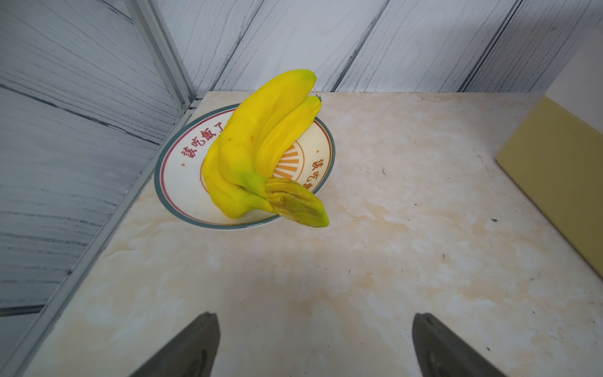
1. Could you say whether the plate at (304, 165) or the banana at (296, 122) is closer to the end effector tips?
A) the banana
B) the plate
B) the plate
